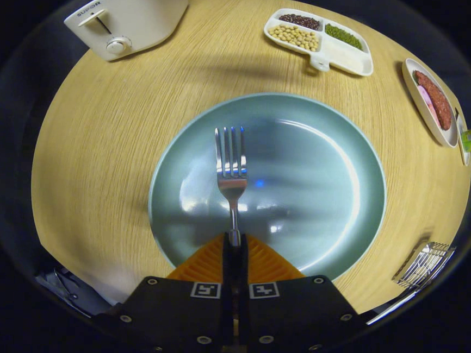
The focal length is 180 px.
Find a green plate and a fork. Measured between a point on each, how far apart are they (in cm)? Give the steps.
Green plate: pixel (312, 201), depth ≈ 15.9 cm
Fork: pixel (230, 164), depth ≈ 14.1 cm
Gap across the image ≈ 8.9 cm
Depth gap = 15.9 − 14.1 = 1.8 cm
Distance = √(gap across the image² + depth gap²) = √(8.9² + 1.8²) = 9.1 cm
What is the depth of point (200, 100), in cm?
18.1
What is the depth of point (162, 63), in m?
0.191
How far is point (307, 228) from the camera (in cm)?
15.7
